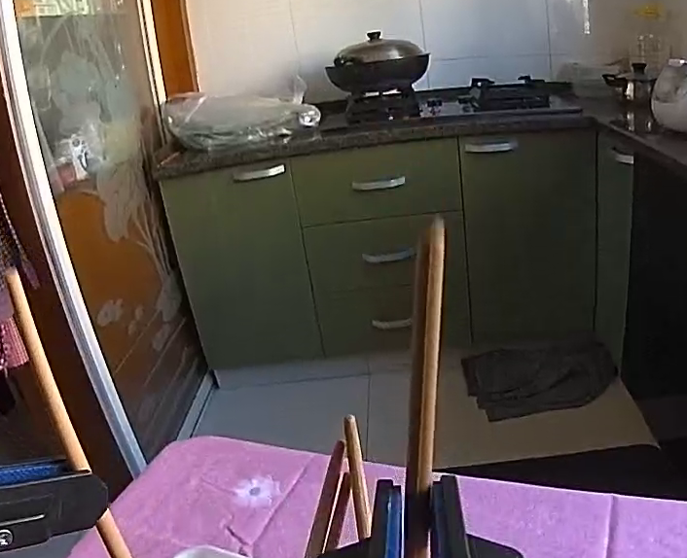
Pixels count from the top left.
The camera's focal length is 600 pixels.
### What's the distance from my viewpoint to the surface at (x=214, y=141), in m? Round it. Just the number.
1.76

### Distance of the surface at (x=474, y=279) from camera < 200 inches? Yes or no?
Yes.

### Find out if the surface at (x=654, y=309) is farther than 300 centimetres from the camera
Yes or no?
No.

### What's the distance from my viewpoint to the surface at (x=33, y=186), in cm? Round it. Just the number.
113

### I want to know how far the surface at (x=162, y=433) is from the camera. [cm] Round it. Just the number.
161

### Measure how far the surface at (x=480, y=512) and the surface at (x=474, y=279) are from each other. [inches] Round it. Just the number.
56

